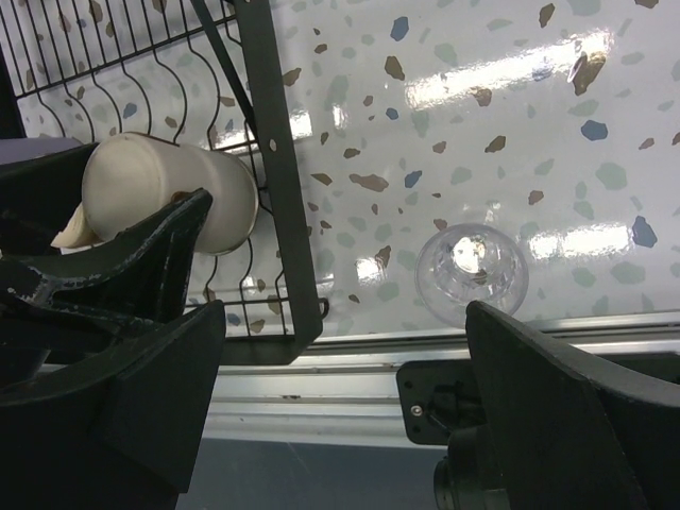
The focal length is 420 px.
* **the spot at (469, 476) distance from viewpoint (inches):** 8.0
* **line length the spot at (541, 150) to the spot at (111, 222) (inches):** 10.7
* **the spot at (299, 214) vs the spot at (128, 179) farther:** spot at (299, 214)
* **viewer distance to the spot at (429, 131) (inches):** 11.7
